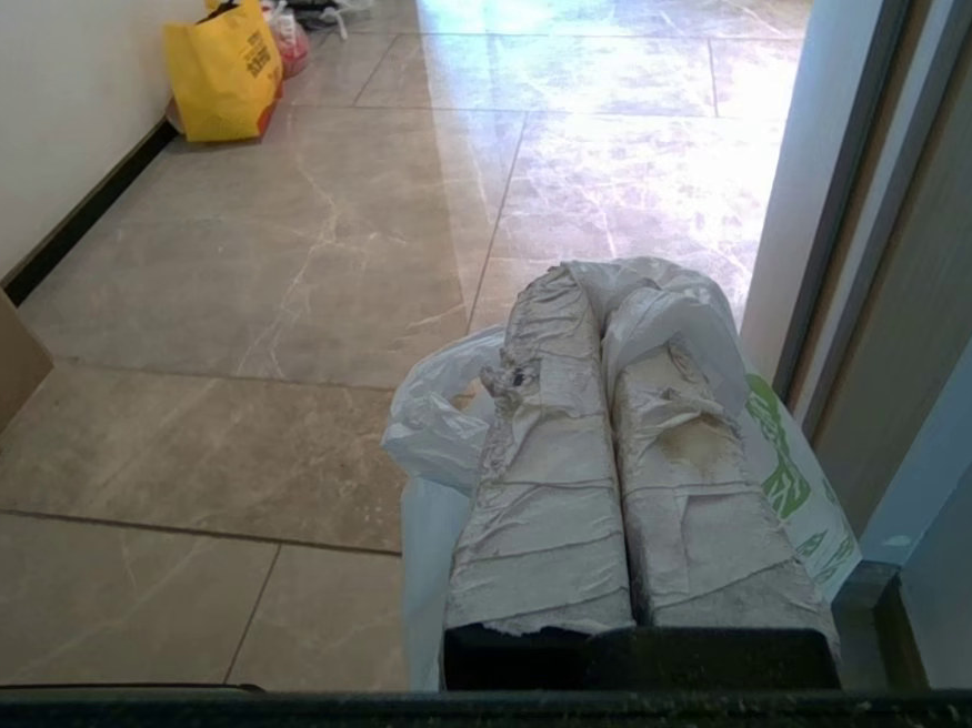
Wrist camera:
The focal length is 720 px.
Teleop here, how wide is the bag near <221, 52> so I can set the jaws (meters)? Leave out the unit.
0.24

